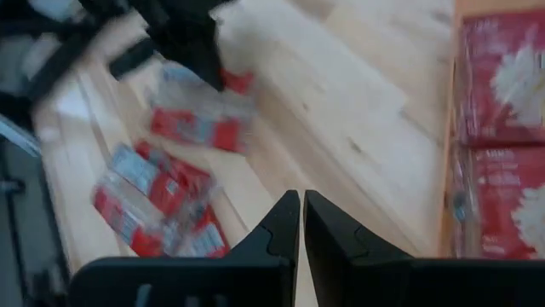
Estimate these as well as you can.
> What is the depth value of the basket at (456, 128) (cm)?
21.8 centimetres
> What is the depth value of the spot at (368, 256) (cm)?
6.0 centimetres
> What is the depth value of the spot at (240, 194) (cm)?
32.7 centimetres
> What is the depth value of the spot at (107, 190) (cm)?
37.6 centimetres
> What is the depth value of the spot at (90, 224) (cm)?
42.0 centimetres
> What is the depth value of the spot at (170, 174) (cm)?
34.2 centimetres
